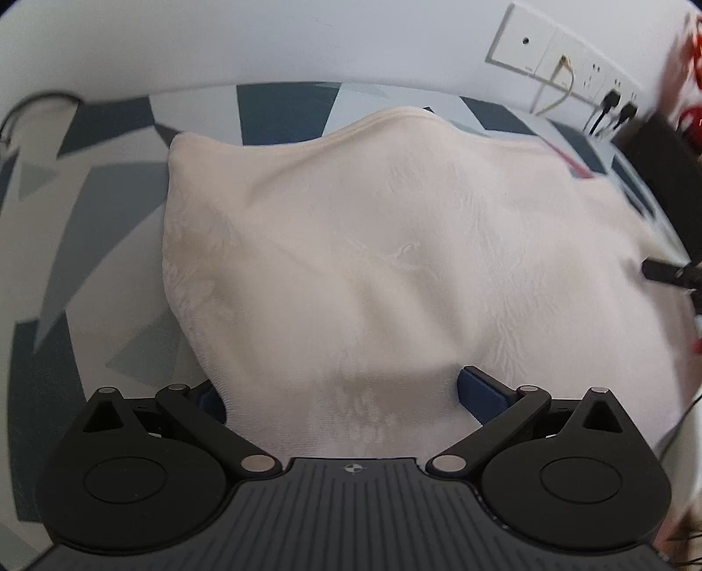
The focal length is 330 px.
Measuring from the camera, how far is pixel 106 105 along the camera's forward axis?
22.4 cm

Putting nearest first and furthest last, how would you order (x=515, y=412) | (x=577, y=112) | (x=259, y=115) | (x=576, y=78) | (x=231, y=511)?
(x=231, y=511)
(x=515, y=412)
(x=259, y=115)
(x=576, y=78)
(x=577, y=112)

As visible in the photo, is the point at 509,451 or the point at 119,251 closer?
the point at 509,451

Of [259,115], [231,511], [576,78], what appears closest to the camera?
[231,511]

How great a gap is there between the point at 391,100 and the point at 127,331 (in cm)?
31.3

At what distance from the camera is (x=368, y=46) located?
0.910 ft

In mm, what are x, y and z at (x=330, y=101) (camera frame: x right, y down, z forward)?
(-20, -182, 277)

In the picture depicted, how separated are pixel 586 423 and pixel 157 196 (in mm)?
255

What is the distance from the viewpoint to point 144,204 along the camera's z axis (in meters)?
0.185

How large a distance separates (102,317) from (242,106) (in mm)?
215

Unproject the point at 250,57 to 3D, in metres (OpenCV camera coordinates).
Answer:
(-0.101, -0.234, 0.256)

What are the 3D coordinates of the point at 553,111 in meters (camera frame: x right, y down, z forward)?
(0.322, -0.287, 0.392)

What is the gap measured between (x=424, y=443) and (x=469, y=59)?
0.407m

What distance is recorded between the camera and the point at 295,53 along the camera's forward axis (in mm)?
266

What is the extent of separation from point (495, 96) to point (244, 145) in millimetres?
350

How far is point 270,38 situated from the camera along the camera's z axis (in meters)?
0.244

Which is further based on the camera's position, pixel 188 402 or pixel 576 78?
pixel 576 78

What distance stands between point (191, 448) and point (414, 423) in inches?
3.71

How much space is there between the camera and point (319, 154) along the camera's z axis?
0.189m

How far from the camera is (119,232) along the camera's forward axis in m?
0.173

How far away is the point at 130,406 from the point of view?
78 mm

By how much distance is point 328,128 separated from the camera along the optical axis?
253 millimetres

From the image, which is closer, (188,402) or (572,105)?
(188,402)
